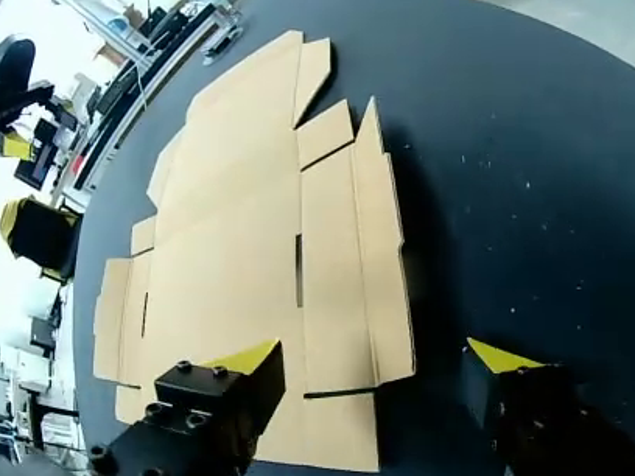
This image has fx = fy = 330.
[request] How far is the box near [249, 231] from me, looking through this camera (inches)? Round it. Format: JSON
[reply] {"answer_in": 9}
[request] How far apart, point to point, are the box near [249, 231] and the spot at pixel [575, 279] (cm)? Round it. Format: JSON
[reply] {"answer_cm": 19}
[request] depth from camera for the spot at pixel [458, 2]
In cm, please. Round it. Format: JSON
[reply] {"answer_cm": 20}
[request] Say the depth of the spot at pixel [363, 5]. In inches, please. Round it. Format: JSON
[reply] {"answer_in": 11}
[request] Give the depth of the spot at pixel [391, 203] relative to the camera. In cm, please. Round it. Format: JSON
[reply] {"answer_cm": 14}
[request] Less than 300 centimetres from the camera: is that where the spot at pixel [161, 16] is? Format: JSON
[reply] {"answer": true}
